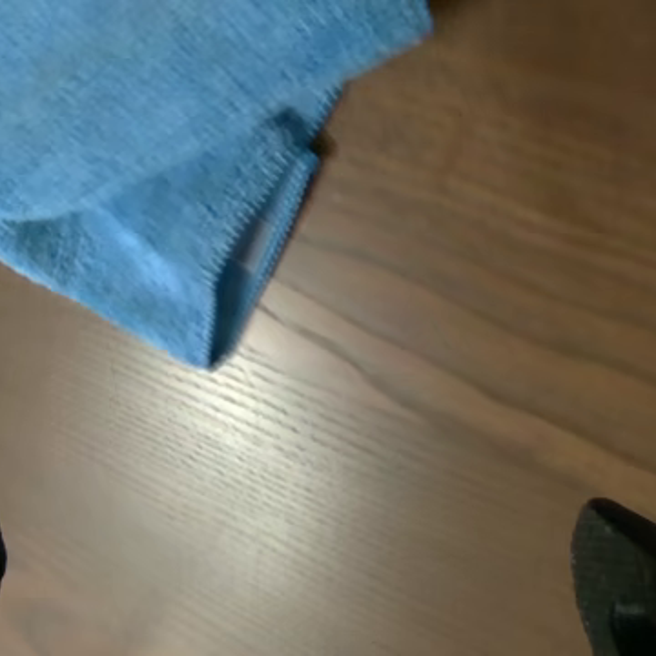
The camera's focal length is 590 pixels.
The left-right offset of the blue cloth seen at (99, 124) with respect to the end effector is 7cm left.
